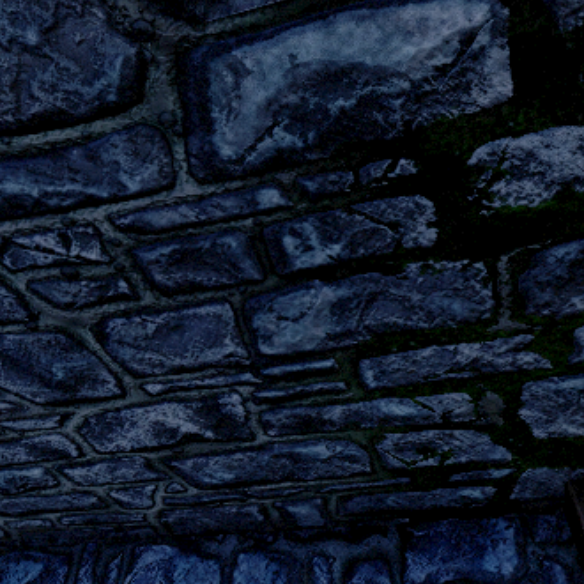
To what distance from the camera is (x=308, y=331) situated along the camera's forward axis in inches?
83.0

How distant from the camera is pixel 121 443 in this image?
273 centimetres

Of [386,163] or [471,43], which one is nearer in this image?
[471,43]

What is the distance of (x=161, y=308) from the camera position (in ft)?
6.62

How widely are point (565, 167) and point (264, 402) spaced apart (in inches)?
57.6

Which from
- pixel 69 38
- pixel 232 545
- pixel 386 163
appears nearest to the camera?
pixel 69 38

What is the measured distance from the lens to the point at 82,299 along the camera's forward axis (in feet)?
6.51

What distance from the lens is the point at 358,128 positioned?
1484 millimetres

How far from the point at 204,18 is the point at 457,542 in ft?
9.54

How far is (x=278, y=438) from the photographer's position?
105 inches

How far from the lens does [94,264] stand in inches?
72.9

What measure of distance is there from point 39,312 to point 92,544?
2198 millimetres

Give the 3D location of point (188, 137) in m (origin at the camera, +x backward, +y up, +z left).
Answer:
(-1.49, 0.43, 0.29)

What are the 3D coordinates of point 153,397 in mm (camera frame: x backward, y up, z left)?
(-2436, -435, 600)

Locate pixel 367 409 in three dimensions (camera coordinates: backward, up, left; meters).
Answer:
(-2.48, -0.47, -0.30)

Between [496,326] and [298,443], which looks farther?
[298,443]

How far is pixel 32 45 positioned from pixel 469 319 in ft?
5.33

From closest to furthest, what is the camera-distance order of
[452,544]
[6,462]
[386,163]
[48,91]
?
[48,91]
[386,163]
[6,462]
[452,544]

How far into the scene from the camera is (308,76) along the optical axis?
137 centimetres

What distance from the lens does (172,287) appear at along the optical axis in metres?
1.94

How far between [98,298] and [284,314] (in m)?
0.66

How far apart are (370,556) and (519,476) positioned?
0.91 metres

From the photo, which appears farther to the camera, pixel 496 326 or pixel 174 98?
pixel 496 326
